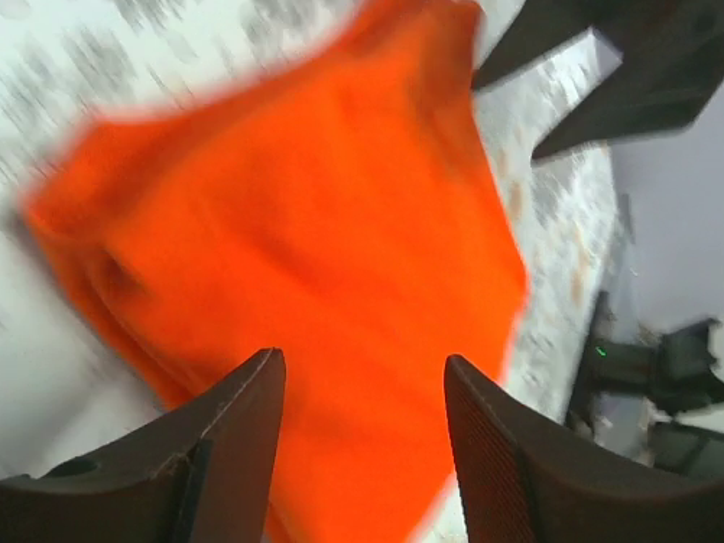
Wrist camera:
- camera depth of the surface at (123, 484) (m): 0.060
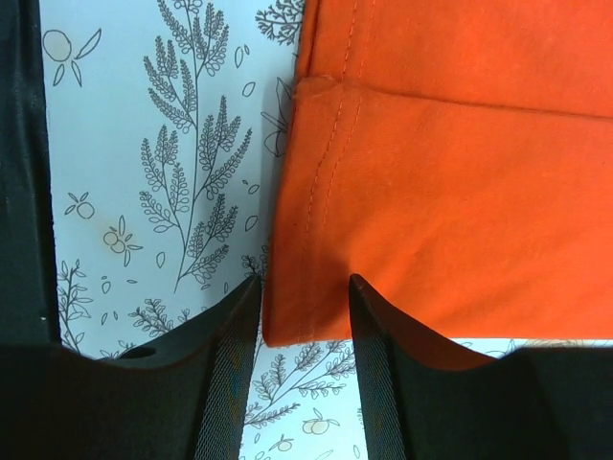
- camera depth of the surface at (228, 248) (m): 0.145
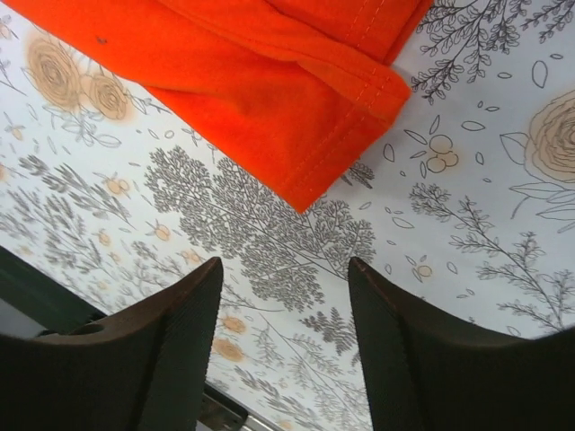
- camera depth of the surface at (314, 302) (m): 0.237
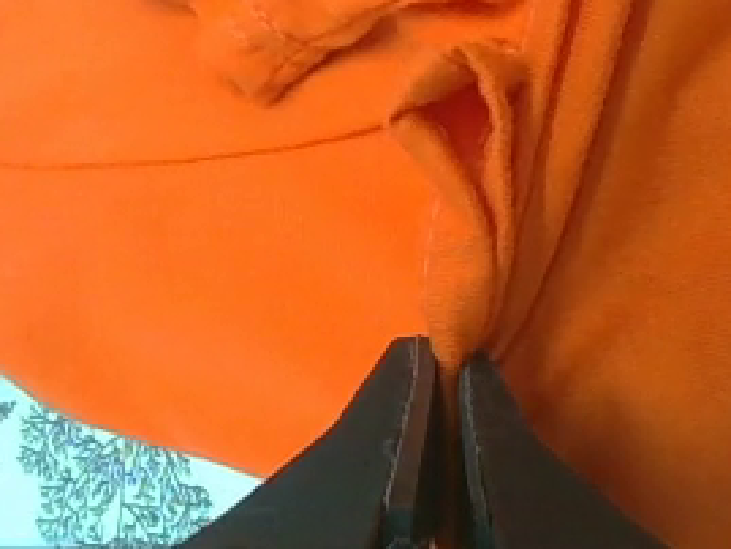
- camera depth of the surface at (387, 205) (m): 0.180
